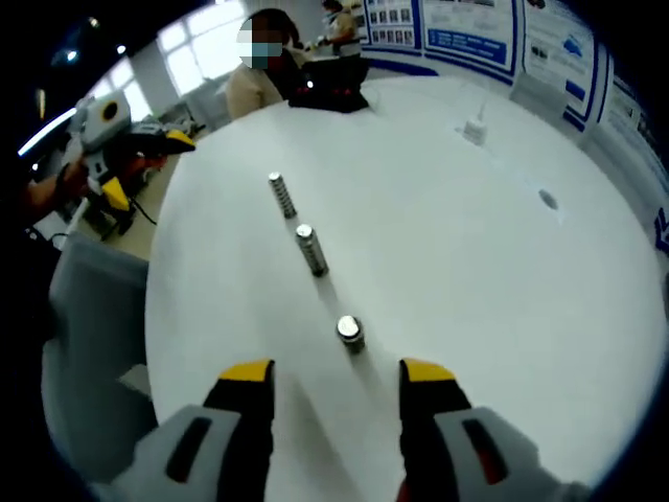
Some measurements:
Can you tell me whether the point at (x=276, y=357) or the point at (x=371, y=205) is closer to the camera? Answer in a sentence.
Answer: Comparing the point at (x=276, y=357) with the point at (x=371, y=205), the nearer to the camera is the point at (x=276, y=357).
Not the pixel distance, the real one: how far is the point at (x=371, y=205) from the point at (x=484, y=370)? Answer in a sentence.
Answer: From the point at (x=371, y=205) to the point at (x=484, y=370) it is 7.9 in.
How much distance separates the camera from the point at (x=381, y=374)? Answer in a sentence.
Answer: From the viewpoint of this photo, the point at (x=381, y=374) is 5.8 in away.
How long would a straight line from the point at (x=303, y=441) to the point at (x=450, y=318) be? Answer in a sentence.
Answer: As the crow flies, the point at (x=303, y=441) to the point at (x=450, y=318) is 6.1 in.
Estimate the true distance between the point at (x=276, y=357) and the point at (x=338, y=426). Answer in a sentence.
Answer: Measured point to point, the point at (x=276, y=357) and the point at (x=338, y=426) are 3.0 in apart.
